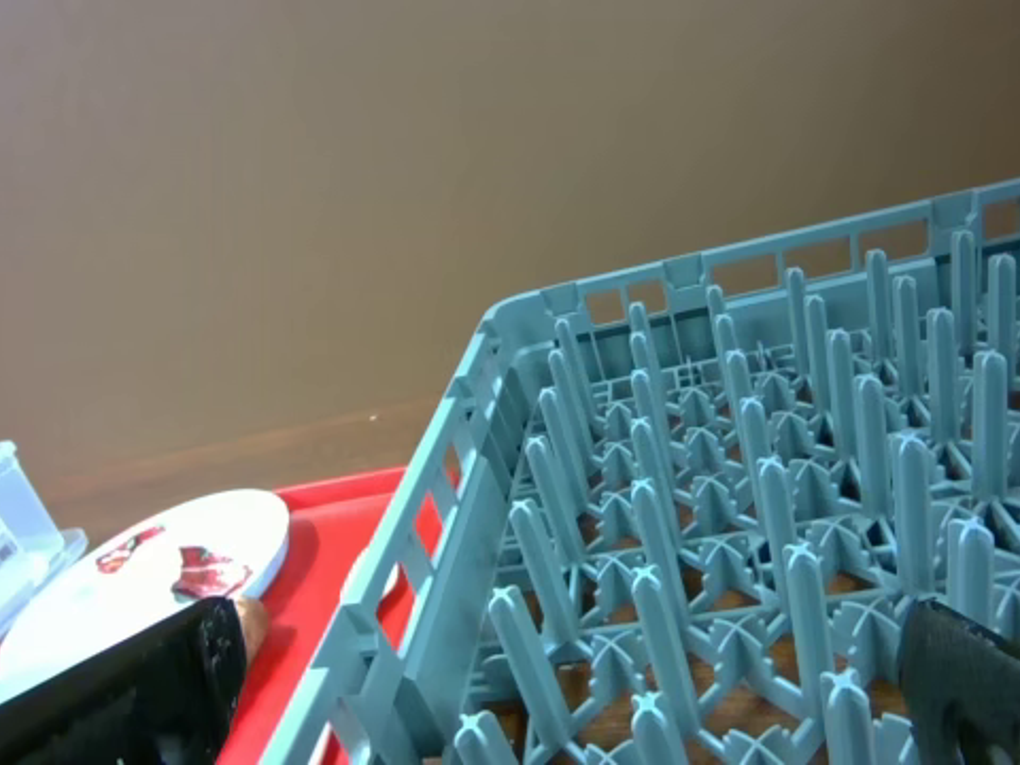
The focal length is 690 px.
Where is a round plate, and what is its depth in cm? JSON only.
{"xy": [202, 551], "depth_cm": 46.7}
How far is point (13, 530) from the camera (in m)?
0.52
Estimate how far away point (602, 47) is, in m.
0.53
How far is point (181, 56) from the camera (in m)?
0.55
